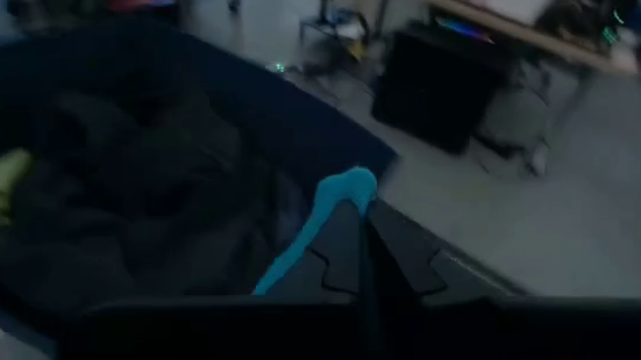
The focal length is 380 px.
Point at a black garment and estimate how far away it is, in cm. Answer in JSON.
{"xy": [151, 202], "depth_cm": 35.6}
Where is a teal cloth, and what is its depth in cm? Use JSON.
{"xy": [353, 185], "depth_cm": 10.6}
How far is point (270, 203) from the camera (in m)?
0.40
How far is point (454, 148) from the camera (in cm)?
204.7
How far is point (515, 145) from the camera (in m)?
2.20
